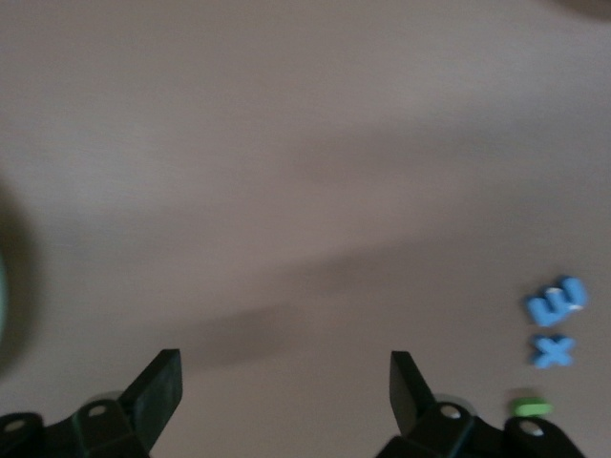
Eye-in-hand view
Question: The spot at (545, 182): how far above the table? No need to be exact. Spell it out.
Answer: Zero centimetres

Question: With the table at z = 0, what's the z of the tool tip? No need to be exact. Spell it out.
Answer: Nine centimetres

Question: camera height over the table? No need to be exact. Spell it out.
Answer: Twenty-four centimetres

